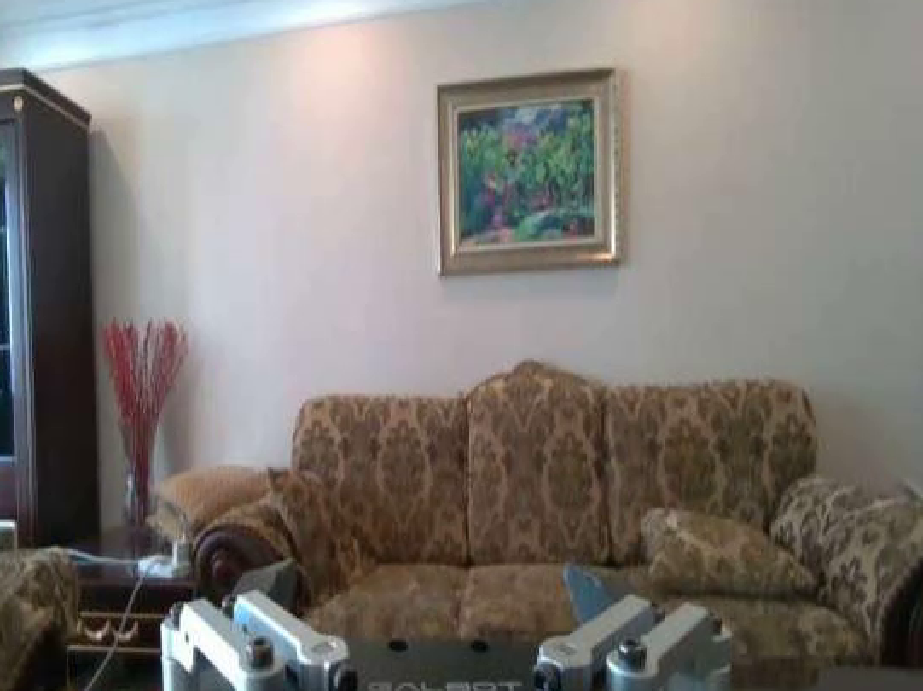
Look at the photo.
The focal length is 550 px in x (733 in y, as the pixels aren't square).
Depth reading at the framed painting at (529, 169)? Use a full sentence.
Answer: The framed painting at (529, 169) lies at roughly 2.44 metres from the camera.
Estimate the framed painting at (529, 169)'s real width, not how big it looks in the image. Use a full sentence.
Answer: The estimated width of the framed painting at (529, 169) is 0.78 metres.
